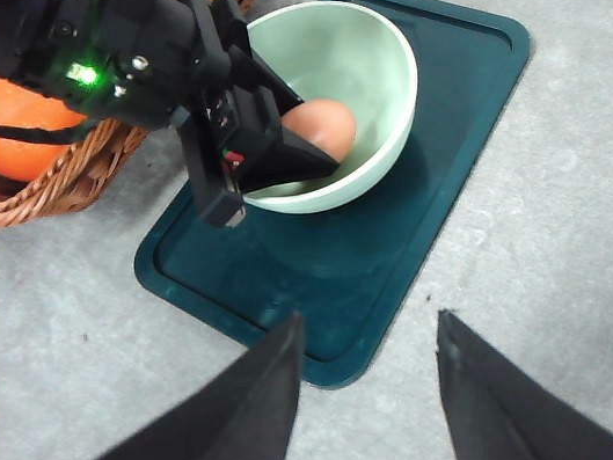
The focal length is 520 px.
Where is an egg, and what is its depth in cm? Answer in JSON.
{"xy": [323, 121], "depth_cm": 29.6}
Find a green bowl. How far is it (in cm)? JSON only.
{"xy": [338, 51], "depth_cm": 33.2}
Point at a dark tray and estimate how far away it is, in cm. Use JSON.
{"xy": [341, 265], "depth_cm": 30.5}
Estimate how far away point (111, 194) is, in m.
0.36
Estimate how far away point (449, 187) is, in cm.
31.2
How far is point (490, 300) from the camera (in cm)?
28.5
